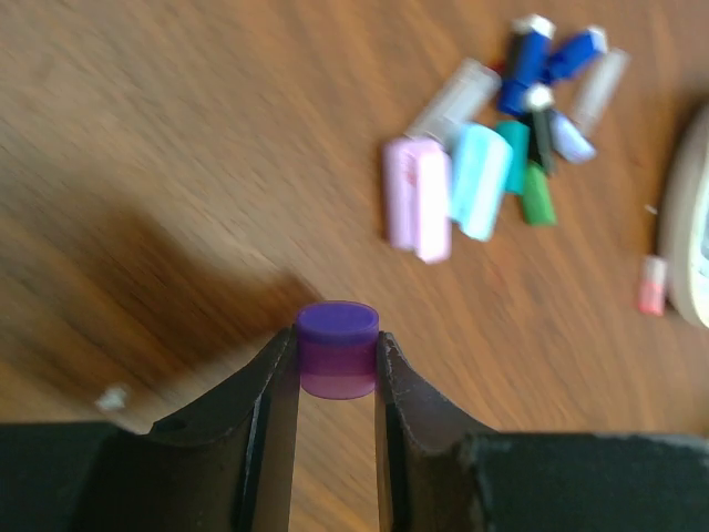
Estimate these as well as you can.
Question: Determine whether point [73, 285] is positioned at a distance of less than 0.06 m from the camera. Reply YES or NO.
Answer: NO.

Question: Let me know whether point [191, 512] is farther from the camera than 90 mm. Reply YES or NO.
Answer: NO.

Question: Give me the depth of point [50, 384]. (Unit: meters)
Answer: Close to 0.121 m.

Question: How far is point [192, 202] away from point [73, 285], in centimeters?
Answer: About 4.0 cm.

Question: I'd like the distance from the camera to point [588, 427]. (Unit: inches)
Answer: The depth is 11.8 in.

